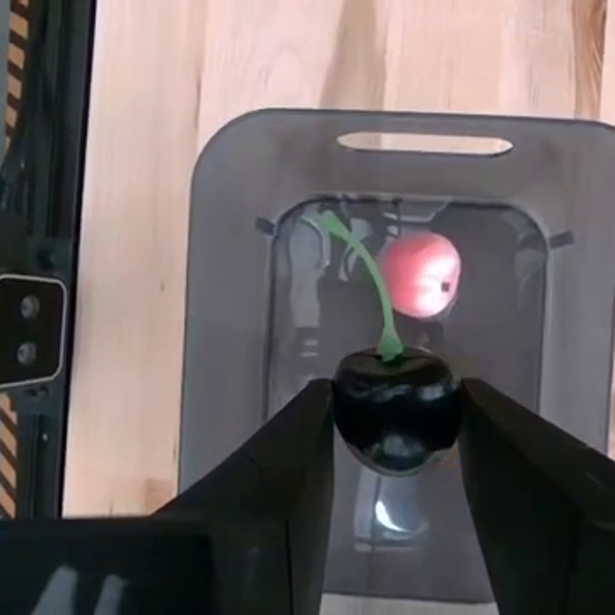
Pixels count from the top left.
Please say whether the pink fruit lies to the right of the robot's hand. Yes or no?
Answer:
Yes.
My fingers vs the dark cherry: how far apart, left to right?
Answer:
Left by 0.2 cm.
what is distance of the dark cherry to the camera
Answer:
9.8 cm.
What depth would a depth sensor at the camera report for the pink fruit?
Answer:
21.1 cm.
